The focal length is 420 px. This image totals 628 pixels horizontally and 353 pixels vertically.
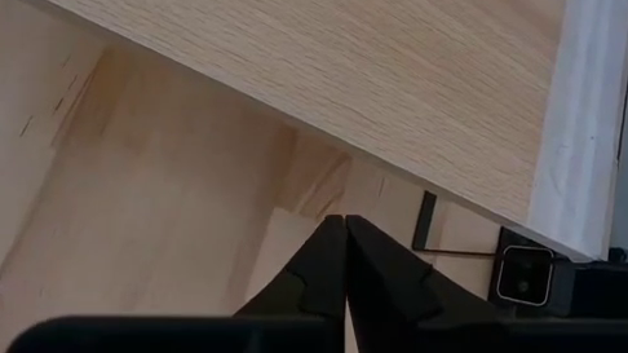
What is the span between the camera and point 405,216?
34.2cm

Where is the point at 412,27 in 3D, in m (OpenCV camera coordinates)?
(0.043, -0.065, 0.181)

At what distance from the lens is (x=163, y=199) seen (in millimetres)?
271

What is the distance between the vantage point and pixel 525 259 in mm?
340

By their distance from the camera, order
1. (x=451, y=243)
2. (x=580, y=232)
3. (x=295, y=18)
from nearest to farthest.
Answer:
(x=295, y=18), (x=580, y=232), (x=451, y=243)

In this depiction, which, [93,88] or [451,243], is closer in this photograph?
[93,88]

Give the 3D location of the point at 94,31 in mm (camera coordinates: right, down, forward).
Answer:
(-73, -49, 137)

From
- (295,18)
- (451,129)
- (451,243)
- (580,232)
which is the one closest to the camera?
(295,18)

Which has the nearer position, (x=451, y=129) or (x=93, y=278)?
(x=451, y=129)

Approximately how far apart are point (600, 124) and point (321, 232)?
19.4 cm

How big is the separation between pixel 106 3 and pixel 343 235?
11.0 cm

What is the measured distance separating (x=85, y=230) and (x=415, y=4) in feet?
0.737

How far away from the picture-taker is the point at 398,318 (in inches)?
2.46

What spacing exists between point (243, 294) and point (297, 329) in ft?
0.862

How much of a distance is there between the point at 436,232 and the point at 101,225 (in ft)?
0.826

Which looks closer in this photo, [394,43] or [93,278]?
[394,43]

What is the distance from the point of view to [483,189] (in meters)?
0.181

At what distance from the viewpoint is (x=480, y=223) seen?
0.370 metres

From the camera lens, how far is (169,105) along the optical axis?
0.280 m

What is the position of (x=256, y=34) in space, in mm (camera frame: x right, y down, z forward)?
(-21, -52, 151)

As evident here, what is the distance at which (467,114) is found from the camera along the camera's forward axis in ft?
0.605

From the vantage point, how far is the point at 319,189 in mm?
315

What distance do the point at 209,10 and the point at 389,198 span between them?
0.228 m
